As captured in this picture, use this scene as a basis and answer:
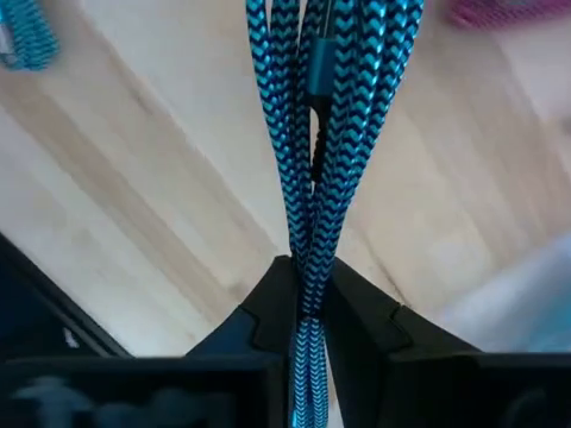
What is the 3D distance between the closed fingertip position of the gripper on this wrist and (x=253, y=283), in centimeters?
11.8

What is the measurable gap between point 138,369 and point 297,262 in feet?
0.206

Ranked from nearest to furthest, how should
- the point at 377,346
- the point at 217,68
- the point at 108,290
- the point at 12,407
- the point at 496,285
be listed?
the point at 12,407, the point at 377,346, the point at 217,68, the point at 496,285, the point at 108,290

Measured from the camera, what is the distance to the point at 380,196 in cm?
18.8

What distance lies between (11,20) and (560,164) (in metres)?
0.251

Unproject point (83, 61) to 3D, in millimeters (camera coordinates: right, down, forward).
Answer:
(-95, -72, 179)

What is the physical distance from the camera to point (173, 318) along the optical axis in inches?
9.63

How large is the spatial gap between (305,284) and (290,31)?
0.056m

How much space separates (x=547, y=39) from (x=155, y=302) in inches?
9.40

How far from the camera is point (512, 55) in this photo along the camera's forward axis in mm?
153

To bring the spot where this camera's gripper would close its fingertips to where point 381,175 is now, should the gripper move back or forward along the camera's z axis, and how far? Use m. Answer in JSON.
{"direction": "forward", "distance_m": 0.073}

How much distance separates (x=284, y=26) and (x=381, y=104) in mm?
25

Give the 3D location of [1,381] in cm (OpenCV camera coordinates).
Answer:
(-2.4, 1.4, 3.2)

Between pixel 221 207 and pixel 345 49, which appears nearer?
pixel 345 49

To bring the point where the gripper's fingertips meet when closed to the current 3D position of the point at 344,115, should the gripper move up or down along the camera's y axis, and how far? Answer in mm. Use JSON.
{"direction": "up", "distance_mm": 38}

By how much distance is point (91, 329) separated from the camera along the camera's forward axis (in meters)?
0.258

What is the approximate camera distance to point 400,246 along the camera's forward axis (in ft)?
0.649

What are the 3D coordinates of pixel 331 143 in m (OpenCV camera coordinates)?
(0.010, -0.015, 0.081)

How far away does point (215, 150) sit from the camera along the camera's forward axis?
189mm

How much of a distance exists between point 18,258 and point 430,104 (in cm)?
25.6

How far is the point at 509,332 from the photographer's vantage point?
0.210 m

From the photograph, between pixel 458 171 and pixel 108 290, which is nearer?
pixel 458 171

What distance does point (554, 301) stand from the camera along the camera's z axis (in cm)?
19.8

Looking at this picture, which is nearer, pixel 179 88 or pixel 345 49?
pixel 345 49

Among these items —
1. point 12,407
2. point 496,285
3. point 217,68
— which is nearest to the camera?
point 12,407

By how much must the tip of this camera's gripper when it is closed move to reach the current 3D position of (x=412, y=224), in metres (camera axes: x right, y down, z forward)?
(0.054, -0.013, 0.082)

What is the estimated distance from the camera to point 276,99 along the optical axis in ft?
0.268
